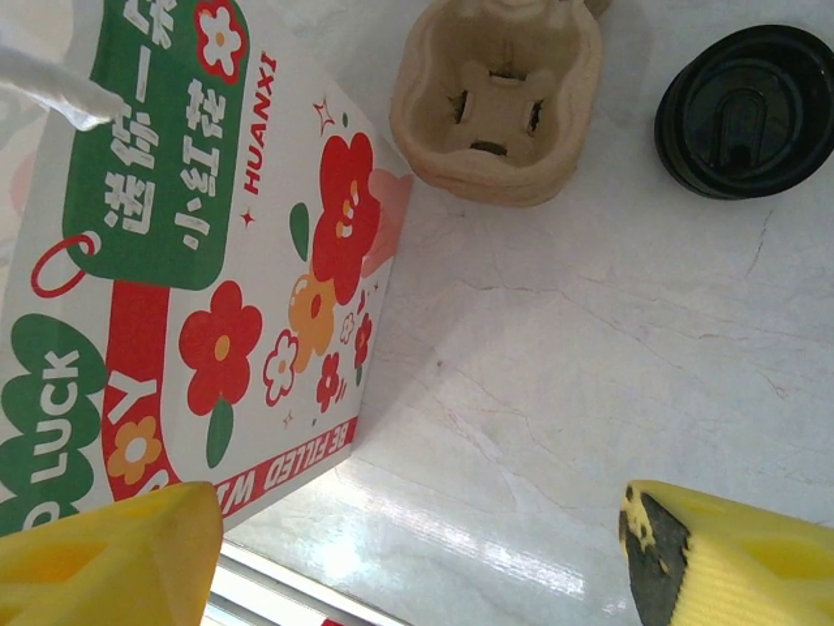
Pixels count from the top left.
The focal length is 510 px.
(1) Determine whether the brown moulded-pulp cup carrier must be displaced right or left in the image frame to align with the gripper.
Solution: Left
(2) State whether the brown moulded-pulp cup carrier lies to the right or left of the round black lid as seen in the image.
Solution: Left
